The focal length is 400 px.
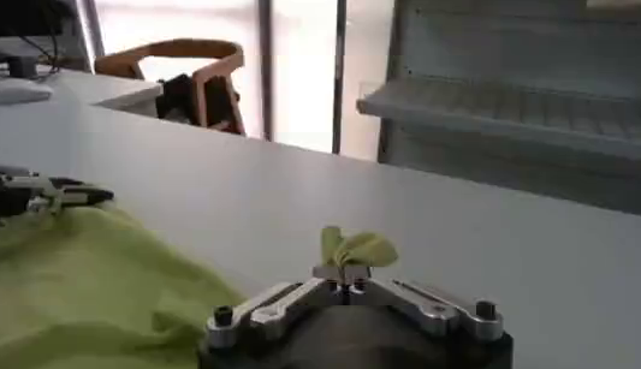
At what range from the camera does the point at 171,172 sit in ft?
1.715

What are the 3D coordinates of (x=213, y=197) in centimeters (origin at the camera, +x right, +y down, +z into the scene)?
(-12.3, 1.5, 46.3)

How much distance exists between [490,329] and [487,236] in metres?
0.285

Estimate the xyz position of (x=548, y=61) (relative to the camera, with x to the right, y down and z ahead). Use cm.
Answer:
(68.7, -36.8, 117.3)

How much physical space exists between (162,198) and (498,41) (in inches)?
45.10

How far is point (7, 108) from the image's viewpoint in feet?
2.534

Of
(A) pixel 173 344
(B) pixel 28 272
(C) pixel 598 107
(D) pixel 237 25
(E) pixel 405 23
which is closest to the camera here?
(A) pixel 173 344

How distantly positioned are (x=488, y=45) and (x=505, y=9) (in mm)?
109

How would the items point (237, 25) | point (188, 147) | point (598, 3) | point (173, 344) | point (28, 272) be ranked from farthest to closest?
1. point (237, 25)
2. point (598, 3)
3. point (188, 147)
4. point (28, 272)
5. point (173, 344)

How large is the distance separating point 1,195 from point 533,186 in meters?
1.364

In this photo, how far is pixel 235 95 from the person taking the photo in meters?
1.759

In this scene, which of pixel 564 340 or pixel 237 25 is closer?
pixel 564 340

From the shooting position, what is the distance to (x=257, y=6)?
5.878 feet

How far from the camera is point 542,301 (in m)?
0.313

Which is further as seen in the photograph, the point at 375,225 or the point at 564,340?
the point at 375,225

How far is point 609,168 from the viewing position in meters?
1.178

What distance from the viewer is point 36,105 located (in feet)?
2.601

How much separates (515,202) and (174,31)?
2.088 metres

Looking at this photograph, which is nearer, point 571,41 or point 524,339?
point 524,339

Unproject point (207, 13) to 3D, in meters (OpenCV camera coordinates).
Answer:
(-0.554, -0.836, 1.969)

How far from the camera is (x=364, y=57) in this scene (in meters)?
1.614

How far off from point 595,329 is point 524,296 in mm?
52

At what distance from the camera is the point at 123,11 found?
7.269 feet
